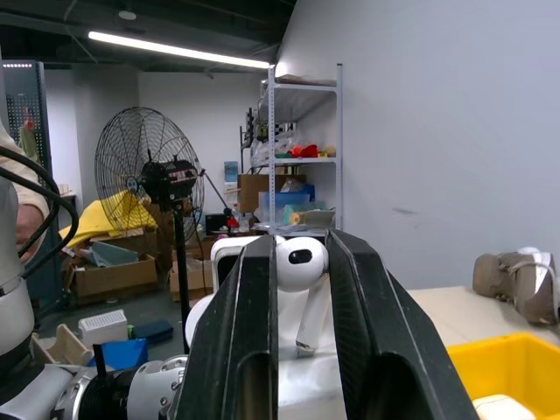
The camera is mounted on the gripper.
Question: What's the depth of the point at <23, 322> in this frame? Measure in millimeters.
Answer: 260

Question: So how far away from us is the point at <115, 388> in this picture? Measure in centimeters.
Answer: 26.0

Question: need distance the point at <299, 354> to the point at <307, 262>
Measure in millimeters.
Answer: 39

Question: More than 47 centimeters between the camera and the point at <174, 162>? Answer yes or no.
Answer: Yes

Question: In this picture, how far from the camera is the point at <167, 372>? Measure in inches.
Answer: 10.0

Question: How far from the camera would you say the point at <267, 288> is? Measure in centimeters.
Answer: 6.9

